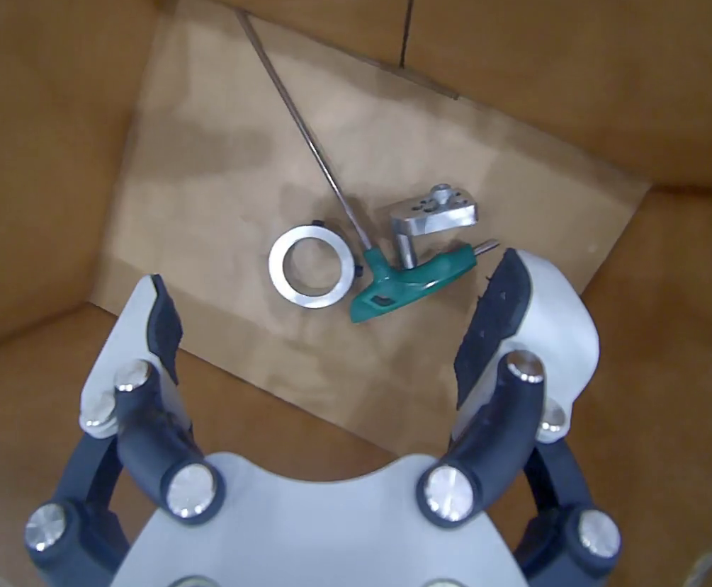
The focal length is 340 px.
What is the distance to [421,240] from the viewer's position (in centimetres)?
19.6

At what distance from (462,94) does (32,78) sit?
8.04 inches

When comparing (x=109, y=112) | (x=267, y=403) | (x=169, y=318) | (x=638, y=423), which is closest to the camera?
(x=169, y=318)

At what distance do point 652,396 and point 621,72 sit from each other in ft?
0.386

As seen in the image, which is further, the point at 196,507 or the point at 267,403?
the point at 267,403

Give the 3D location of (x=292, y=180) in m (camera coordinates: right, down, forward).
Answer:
(-0.038, -0.067, 0.192)

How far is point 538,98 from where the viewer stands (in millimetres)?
135

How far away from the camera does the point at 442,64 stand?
0.466 ft

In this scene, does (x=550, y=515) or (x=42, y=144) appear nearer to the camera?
(x=550, y=515)

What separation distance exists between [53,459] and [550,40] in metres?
0.251

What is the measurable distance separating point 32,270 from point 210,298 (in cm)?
10.1

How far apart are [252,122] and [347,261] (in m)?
0.098

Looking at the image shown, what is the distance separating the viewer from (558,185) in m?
0.180

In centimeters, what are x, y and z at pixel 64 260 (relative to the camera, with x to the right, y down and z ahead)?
(-18.4, -1.9, 19.5)

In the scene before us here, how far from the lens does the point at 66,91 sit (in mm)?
141

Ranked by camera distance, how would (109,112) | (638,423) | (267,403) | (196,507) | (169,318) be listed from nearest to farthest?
(196,507)
(169,318)
(638,423)
(109,112)
(267,403)

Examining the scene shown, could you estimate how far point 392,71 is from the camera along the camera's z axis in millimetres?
169

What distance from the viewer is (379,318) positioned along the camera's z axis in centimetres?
21.5

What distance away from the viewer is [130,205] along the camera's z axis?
0.207 m

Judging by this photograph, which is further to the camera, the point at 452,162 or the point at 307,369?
the point at 307,369

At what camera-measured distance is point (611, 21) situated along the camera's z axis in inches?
2.91

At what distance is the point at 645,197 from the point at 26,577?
0.317 m

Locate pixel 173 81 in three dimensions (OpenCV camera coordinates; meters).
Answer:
(-0.109, -0.125, 0.179)
